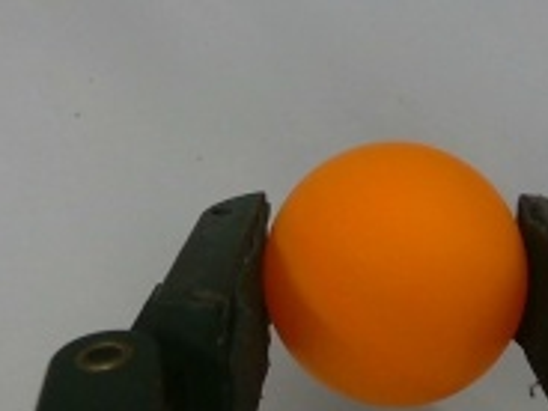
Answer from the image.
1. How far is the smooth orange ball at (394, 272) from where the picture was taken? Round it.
roughly 8cm
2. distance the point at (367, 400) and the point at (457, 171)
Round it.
roughly 3cm
